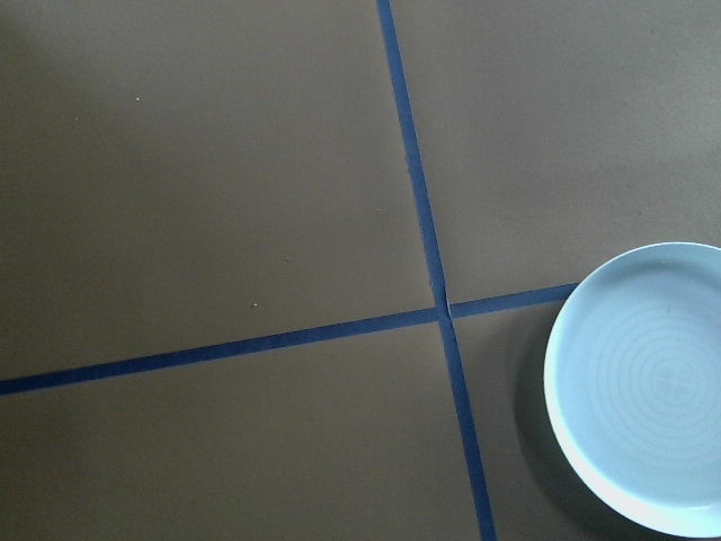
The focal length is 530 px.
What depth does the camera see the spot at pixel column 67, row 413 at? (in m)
0.349 m
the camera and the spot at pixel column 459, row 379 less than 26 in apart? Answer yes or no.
yes
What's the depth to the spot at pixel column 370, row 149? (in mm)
376 mm
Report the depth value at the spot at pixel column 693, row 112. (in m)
0.379 m
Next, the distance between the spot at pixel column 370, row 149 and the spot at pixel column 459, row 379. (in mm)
171 mm
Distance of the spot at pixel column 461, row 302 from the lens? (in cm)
36.2 cm
